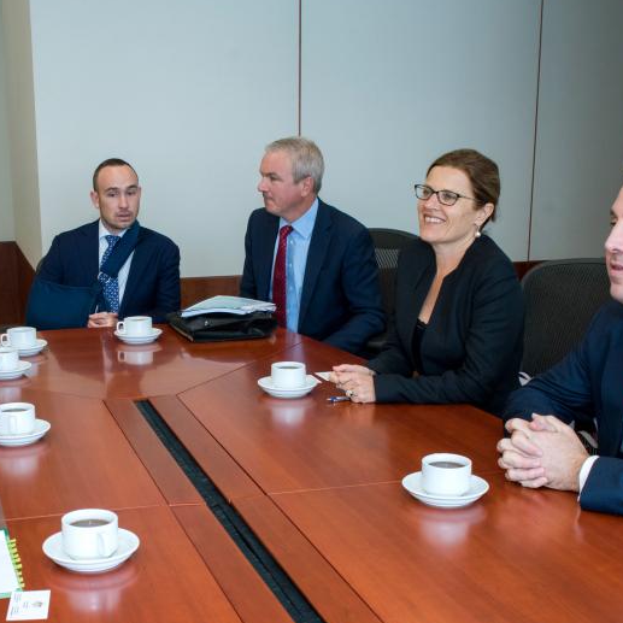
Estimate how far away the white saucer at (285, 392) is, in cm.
264.5
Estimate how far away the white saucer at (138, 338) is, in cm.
343.2
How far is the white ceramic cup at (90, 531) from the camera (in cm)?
158.2
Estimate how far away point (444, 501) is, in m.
1.839
